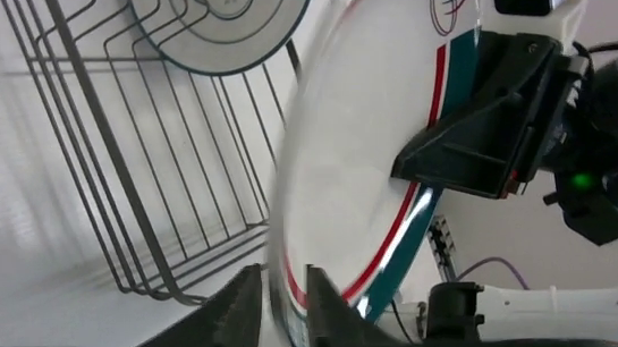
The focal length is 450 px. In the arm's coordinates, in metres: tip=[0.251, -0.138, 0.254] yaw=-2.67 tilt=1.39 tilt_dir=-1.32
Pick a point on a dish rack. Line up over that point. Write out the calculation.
Dish rack: at (167, 147)
Spot straight below the gripper: (265, 278)
Error right in the picture ≈ 0.099 m (as if seen from straight overhead; perspective puts the point's pixel left of the landing spot)
Error up in the picture ≈ 0.203 m
Picture right, in the arm's axes = (cos(yaw), sin(yaw)) = (cos(-2.67), sin(-2.67)) = (-0.891, -0.454)
Picture up, in the arm's axes = (-sin(yaw), cos(yaw)) = (0.454, -0.891)
Move = error right × picture right + error up × picture up = 0.099 × (-0.891, -0.454) + 0.203 × (0.454, -0.891) = (0.004, -0.226) m
Target = tip + move = (0.251, -0.138) + (0.004, -0.226) = (0.255, -0.364) m
Distance to move = √(0.004² + (-0.226)²) = 0.226 m
Lined up to begin with (within 0.02 m)? 0.226 ≥ 0.02, so no
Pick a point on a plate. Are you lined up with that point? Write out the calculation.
Plate: at (218, 8)
Spot straight below the gripper: (265, 278)
Error right in the picture ≈ 0.071 m (as if seen from straight overhead; perspective puts the point's pixel left of the landing spot)
Error up in the picture ≈ 0.296 m
Picture right, in the arm's axes = (cos(yaw), sin(yaw)) = (cos(-2.67), sin(-2.67)) = (-0.891, -0.454)
Picture up, in the arm's axes = (-sin(yaw), cos(yaw)) = (0.454, -0.891)
Move = error right × picture right + error up × picture up = 0.071 × (-0.891, -0.454) + 0.296 × (0.454, -0.891) = (0.071, -0.296) m
Target = tip + move = (0.251, -0.138) + (0.071, -0.296) = (0.322, -0.434) m
Distance to move = √(0.071² + (-0.296)²) = 0.304 m
Lined up (within 0.02 m)? 0.304 ≥ 0.02, so no
